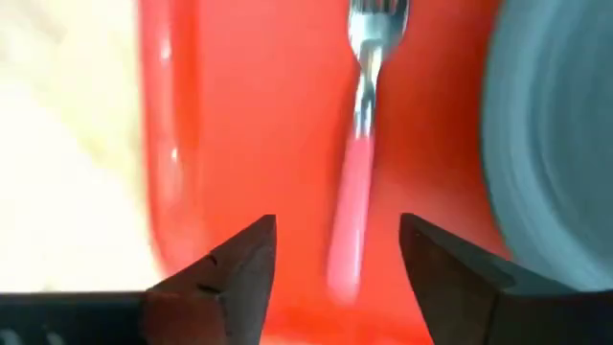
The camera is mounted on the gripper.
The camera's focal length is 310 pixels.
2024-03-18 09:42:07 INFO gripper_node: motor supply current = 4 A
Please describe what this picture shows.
The picture shows a fork with a pinkish-red handle on a red tray, next to part of a rounded grey-blue object, with two dark gripper fingers at the bottom edge and a pale surface on the left.

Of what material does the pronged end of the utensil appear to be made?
It appears to be made of shiny metal.

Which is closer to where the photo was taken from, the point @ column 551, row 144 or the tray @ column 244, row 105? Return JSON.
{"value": "point @ column 551, row 144"}

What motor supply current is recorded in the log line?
4 A

